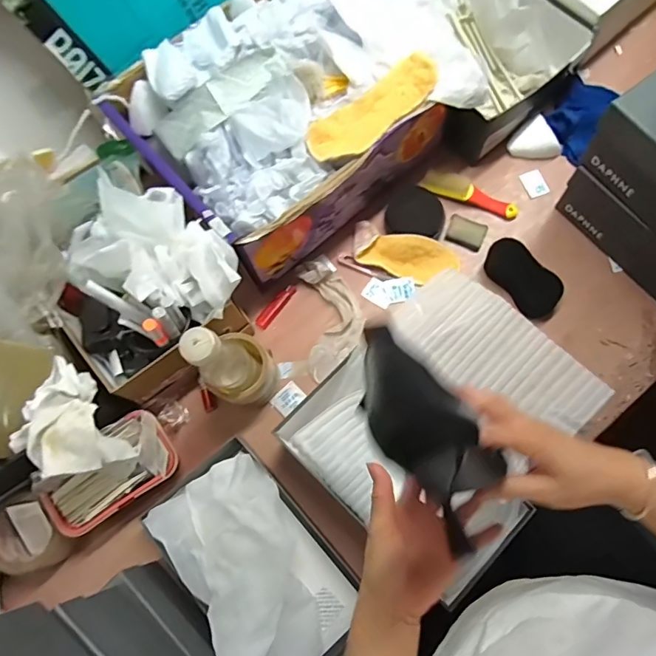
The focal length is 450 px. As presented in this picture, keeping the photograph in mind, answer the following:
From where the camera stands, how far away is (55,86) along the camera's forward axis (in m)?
0.687

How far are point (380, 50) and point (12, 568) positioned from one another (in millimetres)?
824

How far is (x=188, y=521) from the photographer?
57.0cm

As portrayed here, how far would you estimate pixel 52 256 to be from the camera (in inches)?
23.10

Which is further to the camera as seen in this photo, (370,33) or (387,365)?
(370,33)

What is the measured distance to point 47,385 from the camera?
0.566 m

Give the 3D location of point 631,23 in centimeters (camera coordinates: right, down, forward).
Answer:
(55.7, -54.8, 83.8)

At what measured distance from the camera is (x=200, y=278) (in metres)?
0.569

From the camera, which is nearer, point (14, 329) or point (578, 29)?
point (14, 329)

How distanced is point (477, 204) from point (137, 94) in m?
0.517

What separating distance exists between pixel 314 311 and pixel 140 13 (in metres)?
0.436

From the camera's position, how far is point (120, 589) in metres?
0.505

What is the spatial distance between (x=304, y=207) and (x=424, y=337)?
226mm

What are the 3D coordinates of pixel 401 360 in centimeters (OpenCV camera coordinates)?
(4.2, 2.0, 24.7)

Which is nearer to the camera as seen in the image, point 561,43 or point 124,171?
point 124,171

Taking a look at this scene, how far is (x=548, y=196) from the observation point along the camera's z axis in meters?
0.749

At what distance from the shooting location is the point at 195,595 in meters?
0.539

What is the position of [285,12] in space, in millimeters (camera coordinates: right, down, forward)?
(-50, -408, 651)

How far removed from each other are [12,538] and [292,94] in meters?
0.686

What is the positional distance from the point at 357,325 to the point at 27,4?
526 mm

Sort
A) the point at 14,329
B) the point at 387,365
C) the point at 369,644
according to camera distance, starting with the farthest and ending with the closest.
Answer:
the point at 14,329 → the point at 369,644 → the point at 387,365

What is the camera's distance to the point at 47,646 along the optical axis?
37.8cm

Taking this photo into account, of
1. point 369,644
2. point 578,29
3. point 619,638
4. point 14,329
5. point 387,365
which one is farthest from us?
point 578,29
